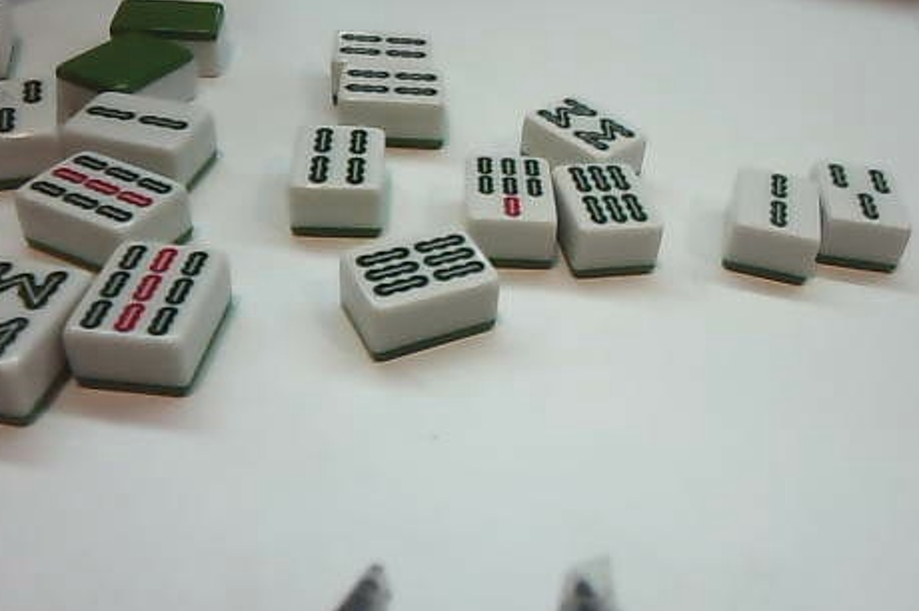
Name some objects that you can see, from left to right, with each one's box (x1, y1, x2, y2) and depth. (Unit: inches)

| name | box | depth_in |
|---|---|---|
| white mahjong tile | [14, 152, 192, 270] | 11.8 |
| green mahjong tile | [56, 34, 194, 94] | 14.9 |
| white mahjong tile | [62, 92, 218, 188] | 13.2 |
| white mahjong tile | [64, 242, 232, 395] | 10.3 |
| white mahjong tile | [288, 126, 388, 236] | 13.0 |
| white mahjong tile | [332, 30, 432, 104] | 16.2 |
| white mahjong tile | [338, 62, 448, 150] | 15.0 |
| white mahjong tile | [340, 230, 499, 361] | 11.0 |
| white mahjong tile | [465, 154, 557, 268] | 12.9 |
| white mahjong tile | [521, 98, 645, 172] | 14.7 |
| white mahjong tile | [553, 164, 663, 278] | 12.7 |
| white mahjong tile | [723, 168, 821, 284] | 13.3 |
| white mahjong tile | [811, 162, 911, 272] | 13.7 |

